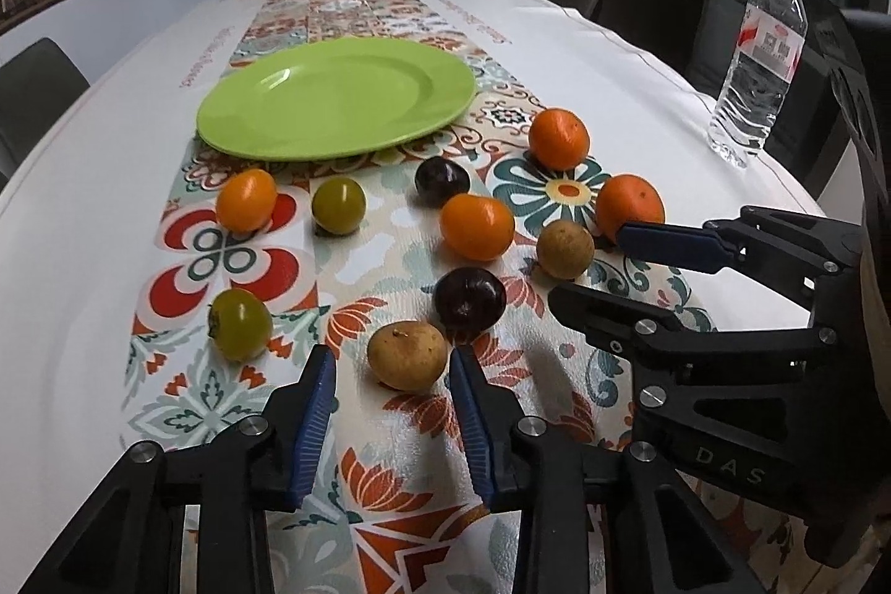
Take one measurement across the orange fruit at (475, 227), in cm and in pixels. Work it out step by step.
True size ≈ 3.4 cm
Edges: (439, 221), (513, 234)
Size in the image = √((513 − 439)² + (234 − 221)²) = 75 px
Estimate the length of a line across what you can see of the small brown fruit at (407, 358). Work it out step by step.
True size ≈ 2.5 cm
Edges: (407, 320), (407, 391)
Size in the image = 391 − 320 = 71 px
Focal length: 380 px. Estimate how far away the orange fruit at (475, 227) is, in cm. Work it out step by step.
Depth = focal length × true size / size in the image = 380 × 3.4 / 75 = 17.2 cm
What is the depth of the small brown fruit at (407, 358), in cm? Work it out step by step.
Depth = focal length × true size / size in the image = 380 × 2.5 / 71 = 13.4 cm
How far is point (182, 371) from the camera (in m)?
0.14
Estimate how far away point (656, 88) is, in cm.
33.5
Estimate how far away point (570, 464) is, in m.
0.06
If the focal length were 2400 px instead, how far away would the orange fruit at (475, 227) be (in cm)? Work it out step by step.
Depth = focal length × true size / size in the image = 2400 × 3.4 / 75 = 108.8 cm
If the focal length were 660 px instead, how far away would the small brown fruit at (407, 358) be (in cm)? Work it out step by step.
Depth = focal length × true size / size in the image = 660 × 2.5 / 71 = 23.2 cm
